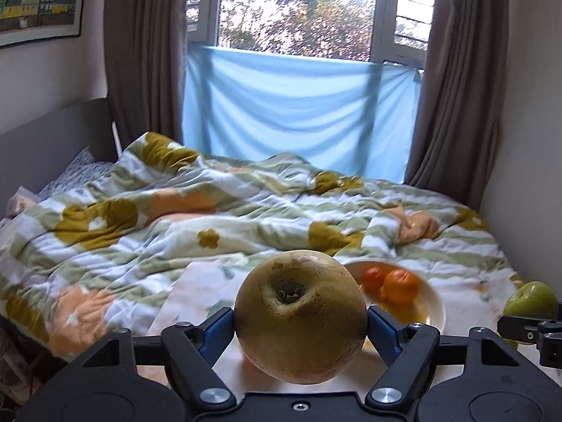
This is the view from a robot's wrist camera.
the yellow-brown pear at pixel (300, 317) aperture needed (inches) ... 2.3
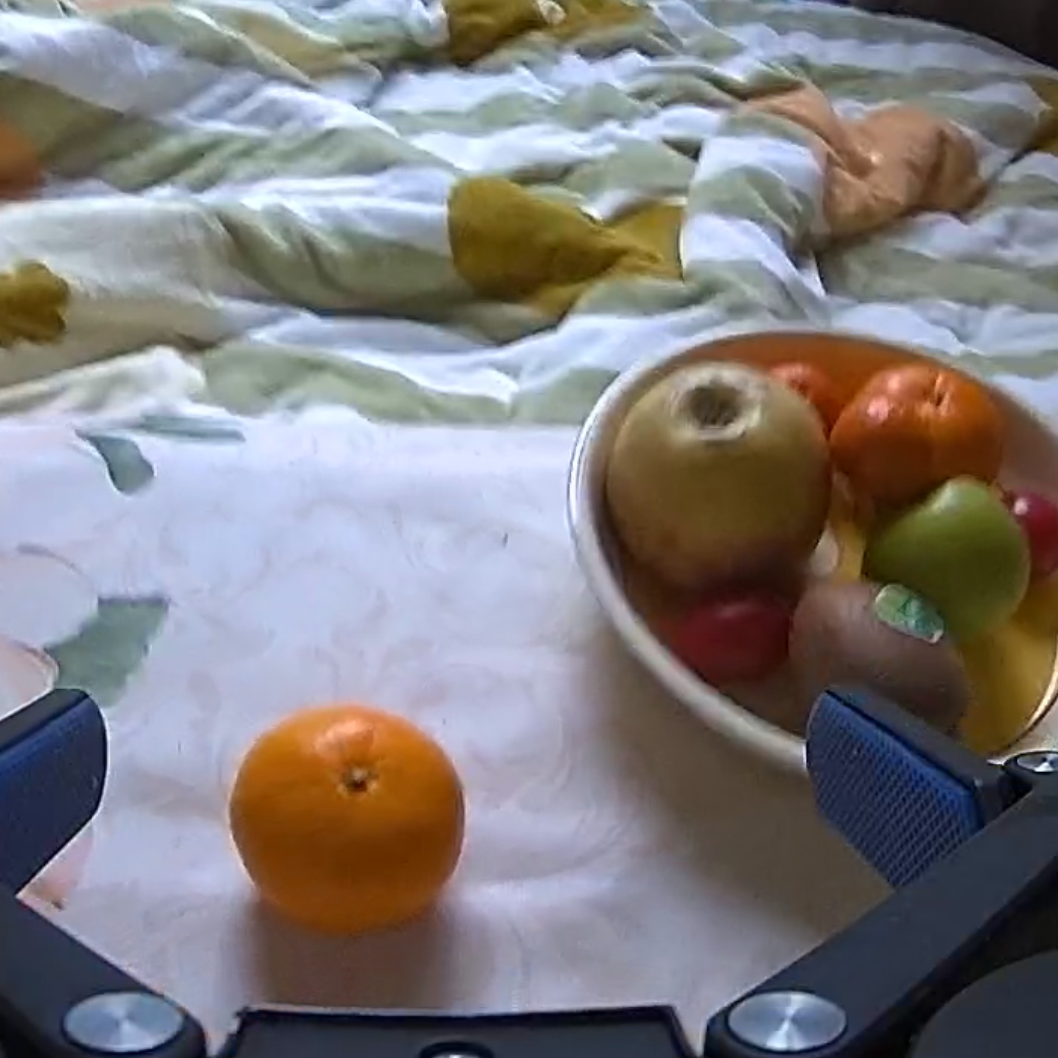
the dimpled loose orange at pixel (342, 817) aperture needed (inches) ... 2.3
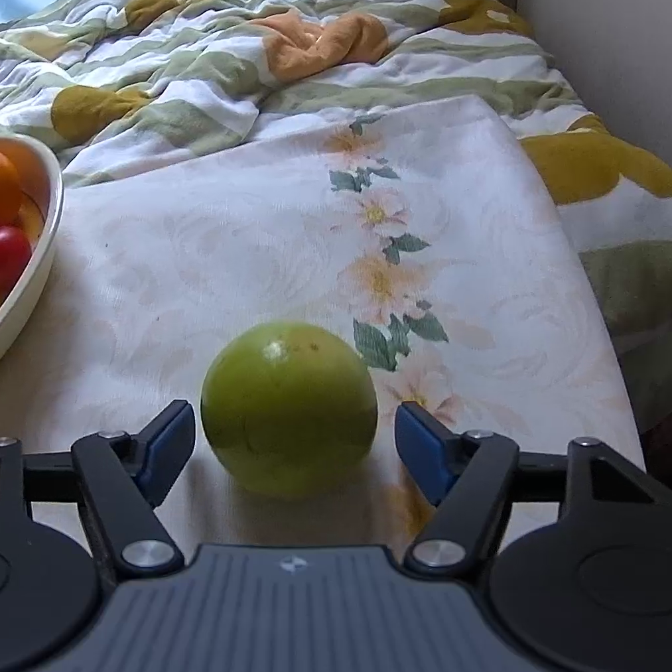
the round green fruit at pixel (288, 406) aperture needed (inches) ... 1.8
